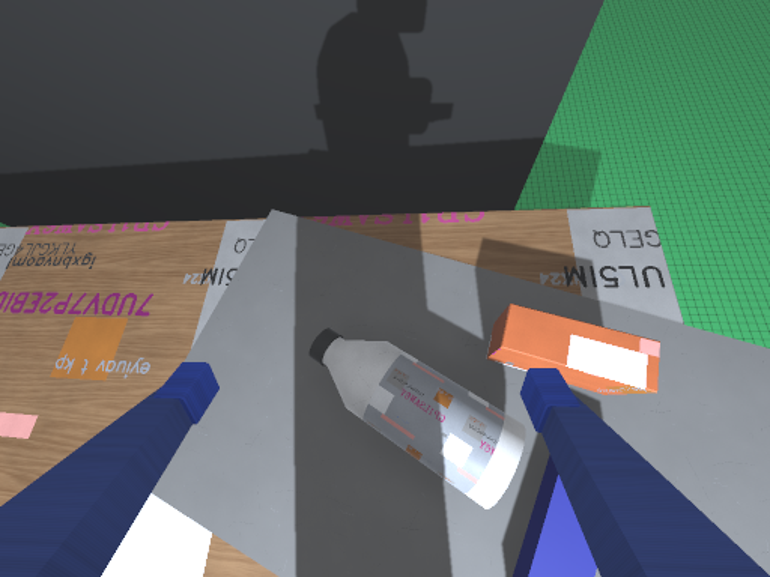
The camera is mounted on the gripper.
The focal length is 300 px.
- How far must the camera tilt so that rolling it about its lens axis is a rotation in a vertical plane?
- Approximately 68 deg.
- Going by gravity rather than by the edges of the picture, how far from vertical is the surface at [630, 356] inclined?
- Approximately 90 deg.
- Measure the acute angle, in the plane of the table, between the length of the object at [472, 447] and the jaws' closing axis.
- Approximately 31 deg.
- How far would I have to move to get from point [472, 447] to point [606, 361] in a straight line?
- Approximately 4 inches.
